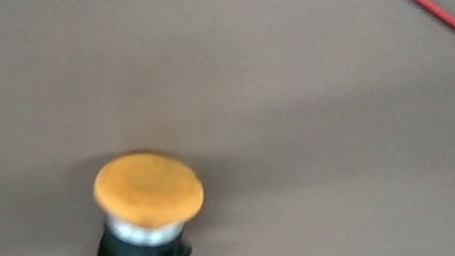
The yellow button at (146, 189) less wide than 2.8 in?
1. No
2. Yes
2

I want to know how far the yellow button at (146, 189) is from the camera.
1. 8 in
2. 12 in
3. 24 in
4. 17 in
1

